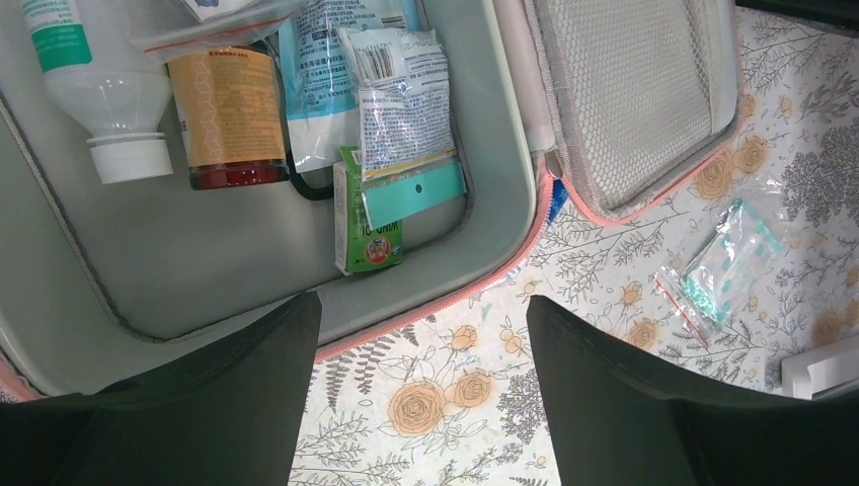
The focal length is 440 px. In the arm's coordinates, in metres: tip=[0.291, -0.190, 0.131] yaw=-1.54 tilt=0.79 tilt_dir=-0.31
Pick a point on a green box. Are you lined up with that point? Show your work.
Green box: at (368, 247)
Going straight down, the gripper lands at: (373, 259)
Offset right in the picture ≈ -0.003 m
Offset up in the picture ≈ 0.007 m
Picture right, in the arm's axes = (cos(yaw), sin(yaw)) = (cos(-1.54), sin(-1.54)) = (0.031, -1.000)
Picture up, in the arm's axes = (-sin(yaw), cos(yaw)) = (1.000, 0.031)
Move = offset right * picture right + offset up * picture up = -0.003 * (0.031, -1.000) + 0.007 * (1.000, 0.031) = (0.007, 0.003) m
New position = tip + move = (0.291, -0.190) + (0.007, 0.003) = (0.298, -0.187) m
Length of the move = sqrt(0.007^2 + 0.003^2) = 0.008 m
Lined up (within 0.02 m)? 0.008 < 0.02, so yes
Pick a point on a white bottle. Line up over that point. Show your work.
White bottle: at (105, 81)
Going straight down, the gripper lands at: (373, 259)
Offset right in the picture ≈ -0.111 m
Offset up in the picture ≈ 0.081 m
Picture right, in the arm's axes = (cos(yaw), sin(yaw)) = (cos(-1.54), sin(-1.54)) = (0.031, -1.000)
Picture up, in the arm's axes = (-sin(yaw), cos(yaw)) = (1.000, 0.031)
Move = offset right * picture right + offset up * picture up = -0.111 * (0.031, -1.000) + 0.081 * (1.000, 0.031) = (0.078, 0.114) m
New position = tip + move = (0.291, -0.190) + (0.078, 0.114) = (0.369, -0.076) m
Length of the move = sqrt(0.078^2 + 0.114^2) = 0.138 m
Lined up before the move (within 0.02 m)? 0.138 >= 0.02, so no
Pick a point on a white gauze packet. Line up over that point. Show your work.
White gauze packet: at (395, 56)
Going straight down, the gripper lands at: (373, 259)
Offset right in the picture ≈ 0.010 m
Offset up in the picture ≈ 0.103 m
Picture right, in the arm's axes = (cos(yaw), sin(yaw)) = (cos(-1.54), sin(-1.54)) = (0.031, -1.000)
Picture up, in the arm's axes = (-sin(yaw), cos(yaw)) = (1.000, 0.031)
Move = offset right * picture right + offset up * picture up = 0.010 * (0.031, -1.000) + 0.103 * (1.000, 0.031) = (0.103, -0.007) m
New position = tip + move = (0.291, -0.190) + (0.103, -0.007) = (0.394, -0.197) m
Length of the move = sqrt(0.103^2 + (-0.007)^2) = 0.103 m
Lined up before the move (within 0.02 m)? 0.103 >= 0.02, so no
